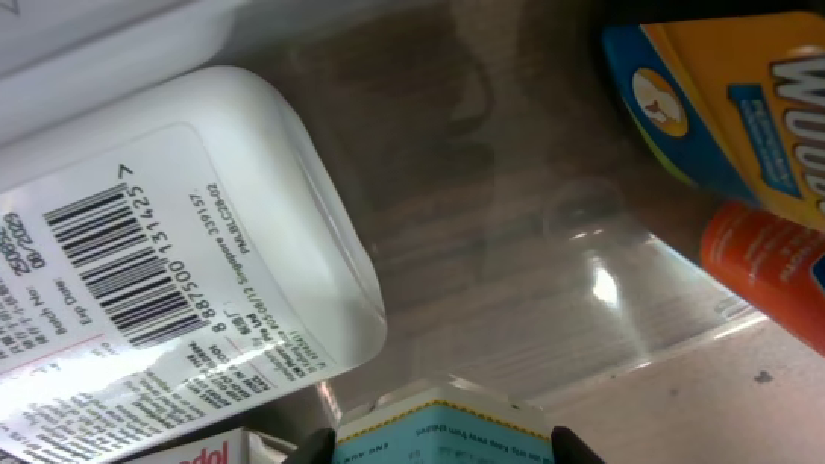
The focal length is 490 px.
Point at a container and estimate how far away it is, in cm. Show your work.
Location: (172, 290)
Edge pixels: (66, 125), (183, 430)
Apparent size = sqrt((183 - 66)^2 + (430 - 125)^2) = 327 px
True size: about 5.7 cm
Distance = focal length * true size / apparent size = 490 * 5.7 / 327 = 8.5 cm
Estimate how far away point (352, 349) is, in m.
0.09
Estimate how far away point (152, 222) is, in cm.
7.5
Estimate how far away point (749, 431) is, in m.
0.17
